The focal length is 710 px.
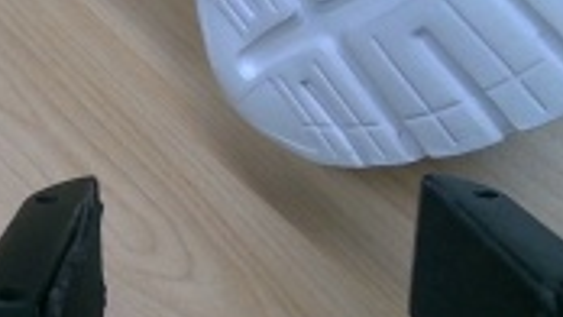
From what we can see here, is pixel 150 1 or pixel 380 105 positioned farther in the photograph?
pixel 150 1

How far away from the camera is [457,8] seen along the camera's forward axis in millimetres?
157

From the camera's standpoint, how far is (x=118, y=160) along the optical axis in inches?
8.38

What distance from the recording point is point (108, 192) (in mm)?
211

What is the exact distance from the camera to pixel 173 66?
0.717 feet

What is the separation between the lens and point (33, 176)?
0.212 m

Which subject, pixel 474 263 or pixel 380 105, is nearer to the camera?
pixel 474 263

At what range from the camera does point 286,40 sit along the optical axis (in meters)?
0.176

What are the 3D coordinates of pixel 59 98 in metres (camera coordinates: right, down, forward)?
(-0.070, -0.019, 0.217)

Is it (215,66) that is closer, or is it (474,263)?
(474,263)

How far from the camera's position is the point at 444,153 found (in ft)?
0.535

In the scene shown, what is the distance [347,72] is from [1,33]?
0.119 m

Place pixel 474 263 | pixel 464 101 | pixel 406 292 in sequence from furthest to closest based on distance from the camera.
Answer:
pixel 406 292 → pixel 464 101 → pixel 474 263

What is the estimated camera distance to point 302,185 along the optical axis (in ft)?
0.694

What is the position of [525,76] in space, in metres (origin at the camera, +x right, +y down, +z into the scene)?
(0.050, -0.017, 0.153)

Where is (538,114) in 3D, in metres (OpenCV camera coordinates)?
(0.053, -0.009, 0.154)

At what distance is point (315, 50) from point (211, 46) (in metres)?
0.031

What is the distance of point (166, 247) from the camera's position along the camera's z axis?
208 mm

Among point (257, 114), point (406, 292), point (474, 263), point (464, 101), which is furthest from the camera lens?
point (406, 292)

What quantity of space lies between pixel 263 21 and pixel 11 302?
12.2cm

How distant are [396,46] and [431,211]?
68 millimetres
